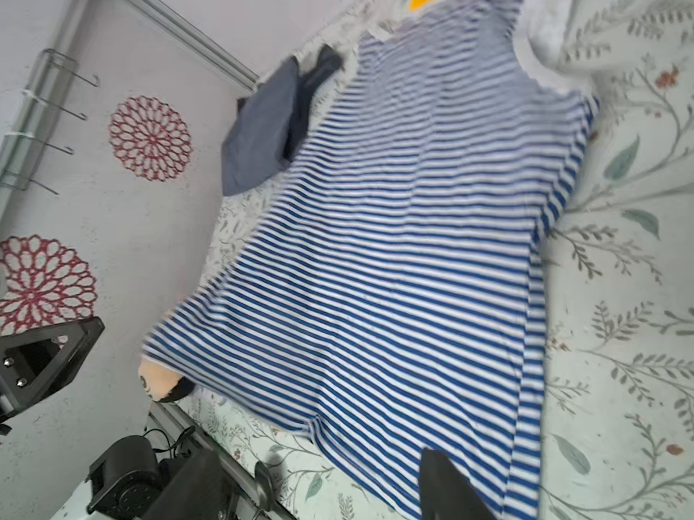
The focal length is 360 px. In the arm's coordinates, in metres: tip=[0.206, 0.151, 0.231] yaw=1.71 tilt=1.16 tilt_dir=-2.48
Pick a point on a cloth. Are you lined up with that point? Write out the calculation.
Cloth: at (368, 325)
Going straight down, the gripper lands at: (590, 465)
Gap right in the image ≈ -0.174 m
Gap up in the image ≈ 0.125 m
Image right, in the arm's axes = (cos(yaw), sin(yaw)) = (cos(1.71), sin(1.71)) = (-0.139, 0.990)
Image up, in the arm's axes = (-sin(yaw), cos(yaw)) = (-0.990, -0.139)
Move = gap right × image right + gap up × image up = -0.174 × (-0.139, 0.990) + 0.125 × (-0.990, -0.139) = (-0.100, -0.190) m
Goal = tip + move = (0.206, 0.151) + (-0.100, -0.190) = (0.106, -0.039) m
Length of the move = √((-0.100)² + (-0.190)²) = 0.215 m
Lined up (within 0.02 m)? 0.215 ≥ 0.02, so no
